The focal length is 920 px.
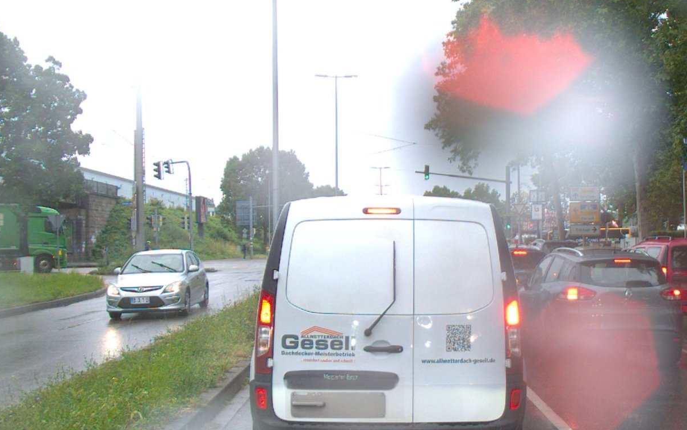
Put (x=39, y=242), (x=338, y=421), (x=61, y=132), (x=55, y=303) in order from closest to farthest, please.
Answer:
(x=338, y=421)
(x=55, y=303)
(x=61, y=132)
(x=39, y=242)

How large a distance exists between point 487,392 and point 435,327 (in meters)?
0.48

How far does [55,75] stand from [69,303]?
8.20 metres

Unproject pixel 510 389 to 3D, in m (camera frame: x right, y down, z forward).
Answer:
(1.00, 0.99, 5.41)

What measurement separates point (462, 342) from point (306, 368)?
94 centimetres

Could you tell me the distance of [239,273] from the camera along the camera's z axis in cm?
552

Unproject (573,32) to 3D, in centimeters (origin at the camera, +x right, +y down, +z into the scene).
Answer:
(439, -330, 1730)

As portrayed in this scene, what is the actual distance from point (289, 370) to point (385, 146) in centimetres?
140

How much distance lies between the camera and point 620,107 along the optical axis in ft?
109

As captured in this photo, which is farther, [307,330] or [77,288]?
[77,288]

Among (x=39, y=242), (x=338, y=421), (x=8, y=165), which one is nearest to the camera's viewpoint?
(x=338, y=421)

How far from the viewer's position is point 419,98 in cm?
552

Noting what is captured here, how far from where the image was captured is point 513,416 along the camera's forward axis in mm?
5423

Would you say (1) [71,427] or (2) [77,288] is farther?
(2) [77,288]

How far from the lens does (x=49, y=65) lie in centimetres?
3212

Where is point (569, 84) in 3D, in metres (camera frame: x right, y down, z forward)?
(8.60, -4.75, 34.61)

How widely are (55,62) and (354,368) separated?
2912 cm

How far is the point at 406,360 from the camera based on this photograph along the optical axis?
5.43m

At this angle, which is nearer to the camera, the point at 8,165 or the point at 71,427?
the point at 71,427

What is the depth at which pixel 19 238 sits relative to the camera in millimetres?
53093

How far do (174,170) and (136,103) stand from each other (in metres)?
6.68

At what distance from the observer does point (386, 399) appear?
17.7ft

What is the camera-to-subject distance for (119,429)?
6102 mm
